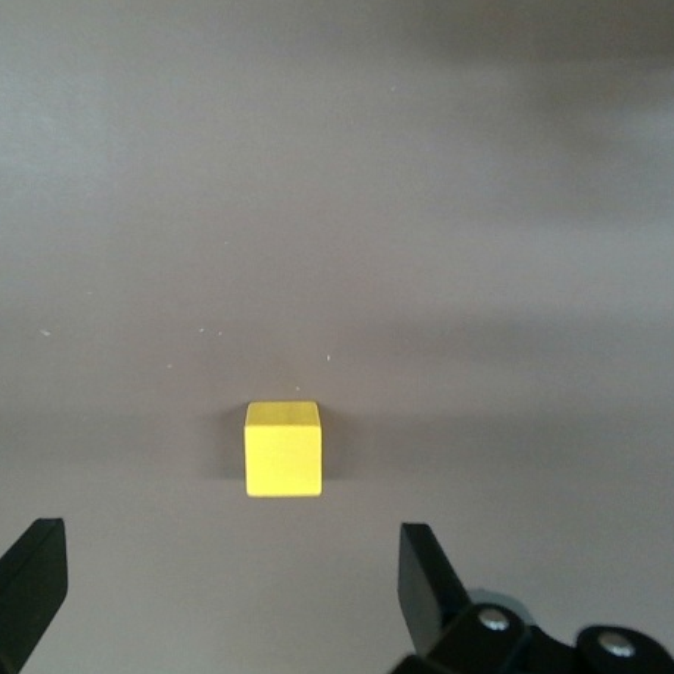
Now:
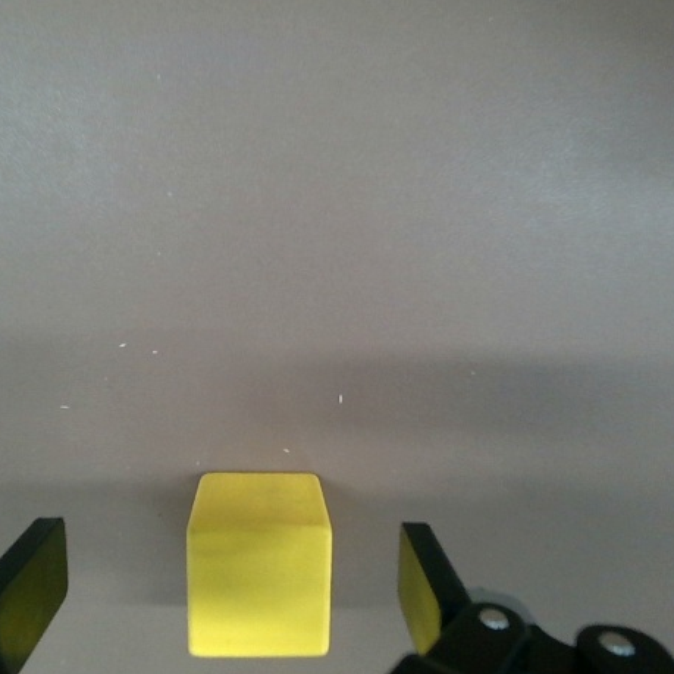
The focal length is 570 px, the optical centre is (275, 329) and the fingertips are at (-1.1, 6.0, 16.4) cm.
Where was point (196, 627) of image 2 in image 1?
[249, 480]
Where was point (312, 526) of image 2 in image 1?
[311, 427]
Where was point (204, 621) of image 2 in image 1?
[254, 477]
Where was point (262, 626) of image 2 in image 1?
[285, 479]
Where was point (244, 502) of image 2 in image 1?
[273, 417]
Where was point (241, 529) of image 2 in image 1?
[272, 428]
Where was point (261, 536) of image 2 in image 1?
[283, 433]
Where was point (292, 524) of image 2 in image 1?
[300, 426]
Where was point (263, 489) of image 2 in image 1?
[284, 409]
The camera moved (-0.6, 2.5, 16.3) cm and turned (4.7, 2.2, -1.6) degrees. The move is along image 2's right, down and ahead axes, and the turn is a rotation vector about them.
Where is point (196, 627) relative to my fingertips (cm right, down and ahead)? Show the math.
Match in image 1: (249, 480)
Lens distortion: small
Corrected for the turn = (249, 480) rotated by (-4.7, -2.2, 1.6) degrees = (221, 531)
Parallax in y = 531 − 627 = -96 px
Pixels from centre = 531 − 329 = 202 px
Depth = (focal length × move down − pixels from centre × move ahead) ÷ parallax = (570 × 2.5 − 202 × 16.3) ÷ (-96) = (1425 − 3292.6) ÷ (-96) = -1867.6 ÷ (-96) = 19.5 cm
Right of the camera = (x − centre x) × depth ÷ focal length = (196 − 275) × 19.5 ÷ 570 = -2.7 cm
Down from the camera = (y − centre y) × depth ÷ focal length = (627 − 329) × 19.5 ÷ 570 = 10.2 cm
From the fingertips = (right, down, depth) − fingertips = (-2.7, 10.2, 19.5) − (-1.1, 6.0, 16.4) = (-1.6, 4.2, 3.1) cm
If I closed now, would that point be between the fingertips? no
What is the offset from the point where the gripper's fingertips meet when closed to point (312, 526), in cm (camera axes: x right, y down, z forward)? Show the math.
Match in image 1: (311, 427)
Lens distortion: small
Corrected for the turn = (311, 427) rotated by (-4.7, -2.2, 1.6) degrees = (286, 476)
Parallax in y = 476 − 526 = -50 px
Pixels from centre = 476 − 329 = 147 px
Depth = (focal length × move down − pixels from centre × move ahead) ÷ parallax = (570 × 2.5 − 147 × 16.3) ÷ (-50) = (1425 − 2396.1) ÷ (-50) = -971.1 ÷ (-50) = 19.4 cm
Right of the camera = (x − centre x) × depth ÷ focal length = (312 − 275) × 19.4 ÷ 570 = 1.3 cm
Down from the camera = (y − centre y) × depth ÷ focal length = (526 − 329) × 19.4 ÷ 570 = 6.7 cm
From the fingertips = (right, down, depth) − fingertips = (1.3, 6.7, 19.4) − (-1.1, 6.0, 16.4) = (2.4, 0.7, 3.0) cm
If I closed now, would that point be between the fingertips? no
